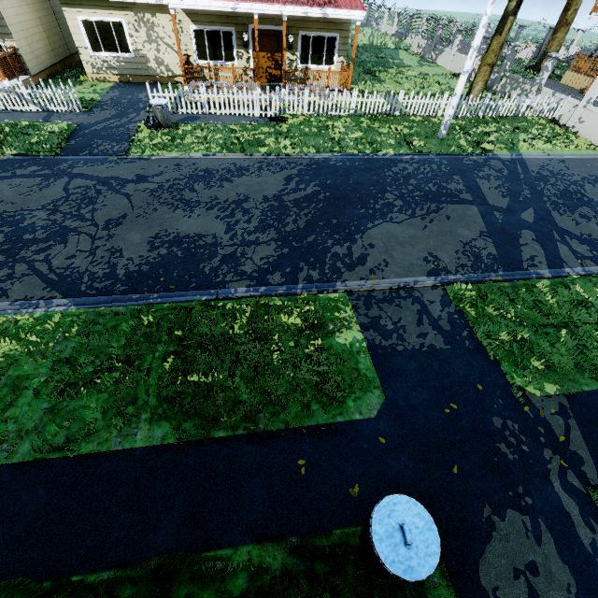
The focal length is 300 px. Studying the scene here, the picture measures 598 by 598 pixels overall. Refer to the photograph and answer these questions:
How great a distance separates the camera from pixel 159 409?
14.7ft

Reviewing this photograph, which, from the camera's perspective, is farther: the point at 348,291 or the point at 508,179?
the point at 508,179

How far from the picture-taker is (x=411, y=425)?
452cm

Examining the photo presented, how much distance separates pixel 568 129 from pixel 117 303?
21138mm

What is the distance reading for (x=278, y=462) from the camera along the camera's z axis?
408 centimetres

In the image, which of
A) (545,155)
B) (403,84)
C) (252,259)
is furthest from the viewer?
(403,84)

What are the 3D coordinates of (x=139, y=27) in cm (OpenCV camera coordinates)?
(-748, -1275, 1405)

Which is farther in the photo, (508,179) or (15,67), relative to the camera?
(15,67)

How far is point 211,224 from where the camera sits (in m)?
7.90

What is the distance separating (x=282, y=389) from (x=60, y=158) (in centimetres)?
1116

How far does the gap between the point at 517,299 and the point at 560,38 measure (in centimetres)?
3076

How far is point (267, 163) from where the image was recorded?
10.6 m

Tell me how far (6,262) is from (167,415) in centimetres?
560

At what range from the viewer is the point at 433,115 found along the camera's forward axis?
1468 centimetres

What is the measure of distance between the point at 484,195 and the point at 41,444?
1244 cm

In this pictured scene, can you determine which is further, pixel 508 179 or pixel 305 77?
pixel 305 77

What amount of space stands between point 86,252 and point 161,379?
415 cm

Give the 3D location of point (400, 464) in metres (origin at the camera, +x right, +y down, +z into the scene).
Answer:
(1.41, 2.30, 4.14)

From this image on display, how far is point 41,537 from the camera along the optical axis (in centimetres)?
342

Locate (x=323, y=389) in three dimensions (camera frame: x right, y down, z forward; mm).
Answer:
(402, 1464, 4855)

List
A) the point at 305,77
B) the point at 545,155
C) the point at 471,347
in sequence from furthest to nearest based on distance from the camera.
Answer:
the point at 305,77, the point at 545,155, the point at 471,347

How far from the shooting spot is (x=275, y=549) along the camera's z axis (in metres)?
3.47

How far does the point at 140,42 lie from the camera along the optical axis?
14.4 metres
